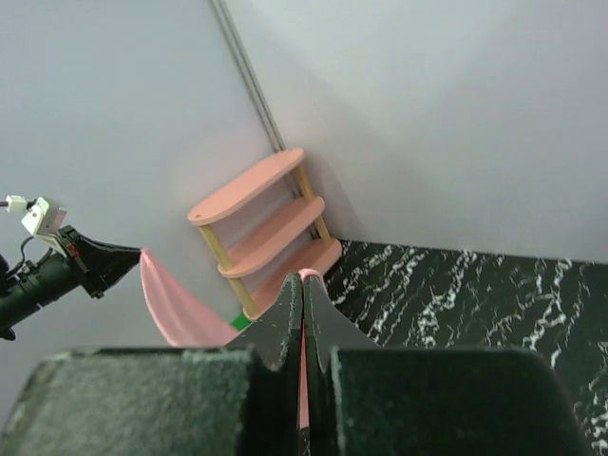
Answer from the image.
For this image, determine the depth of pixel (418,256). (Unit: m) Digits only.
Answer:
1.050
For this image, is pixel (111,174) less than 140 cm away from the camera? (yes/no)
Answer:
Yes
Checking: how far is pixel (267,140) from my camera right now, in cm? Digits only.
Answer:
116.7
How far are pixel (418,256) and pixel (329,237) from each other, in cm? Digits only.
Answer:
31.4
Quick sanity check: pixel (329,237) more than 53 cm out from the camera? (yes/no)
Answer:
Yes
